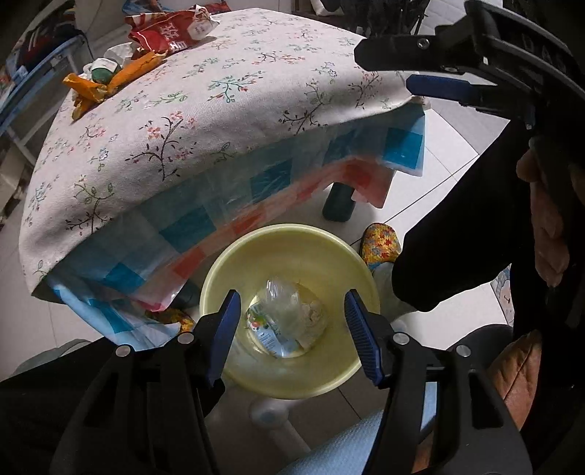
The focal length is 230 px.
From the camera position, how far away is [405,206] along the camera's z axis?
615 mm

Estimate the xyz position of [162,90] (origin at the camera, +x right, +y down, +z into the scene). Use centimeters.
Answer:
(-11.8, -13.6, 14.9)

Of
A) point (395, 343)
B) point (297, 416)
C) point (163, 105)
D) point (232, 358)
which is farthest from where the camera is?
point (297, 416)

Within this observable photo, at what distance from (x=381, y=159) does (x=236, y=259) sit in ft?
0.86

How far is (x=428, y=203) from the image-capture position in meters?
0.63

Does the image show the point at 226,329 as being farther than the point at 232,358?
No

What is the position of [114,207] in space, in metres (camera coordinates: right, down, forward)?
(-0.133, -0.023, 0.131)

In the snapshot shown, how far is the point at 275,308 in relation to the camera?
43.4 centimetres

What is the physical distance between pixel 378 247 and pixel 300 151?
0.33 meters

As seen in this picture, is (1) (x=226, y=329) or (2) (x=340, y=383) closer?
(1) (x=226, y=329)

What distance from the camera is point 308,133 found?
8.52 inches

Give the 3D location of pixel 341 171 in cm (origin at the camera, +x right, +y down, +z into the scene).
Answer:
(9.0, -11.8, 38.1)

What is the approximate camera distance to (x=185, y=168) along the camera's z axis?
0.15m

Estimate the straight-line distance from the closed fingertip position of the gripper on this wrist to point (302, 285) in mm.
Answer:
354

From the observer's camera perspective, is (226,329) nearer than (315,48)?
Yes

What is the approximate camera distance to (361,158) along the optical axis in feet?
1.06

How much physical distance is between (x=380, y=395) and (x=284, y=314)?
313 mm

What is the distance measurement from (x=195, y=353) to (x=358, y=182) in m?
0.40

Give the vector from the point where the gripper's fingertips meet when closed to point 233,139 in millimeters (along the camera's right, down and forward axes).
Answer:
(-44, -109, 25)

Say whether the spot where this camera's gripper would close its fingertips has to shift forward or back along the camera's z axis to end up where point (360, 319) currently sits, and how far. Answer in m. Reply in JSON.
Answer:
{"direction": "back", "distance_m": 0.038}

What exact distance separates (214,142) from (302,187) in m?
0.20

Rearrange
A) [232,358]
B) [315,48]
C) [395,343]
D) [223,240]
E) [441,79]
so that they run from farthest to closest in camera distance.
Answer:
[223,240], [232,358], [315,48], [441,79], [395,343]

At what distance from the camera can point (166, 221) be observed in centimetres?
19.4

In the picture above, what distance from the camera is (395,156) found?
0.30 metres

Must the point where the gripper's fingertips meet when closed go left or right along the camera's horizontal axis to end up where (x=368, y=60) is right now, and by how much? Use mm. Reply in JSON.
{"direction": "right", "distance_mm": 37}

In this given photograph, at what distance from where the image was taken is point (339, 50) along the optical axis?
19.2 cm

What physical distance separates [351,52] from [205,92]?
0.593ft
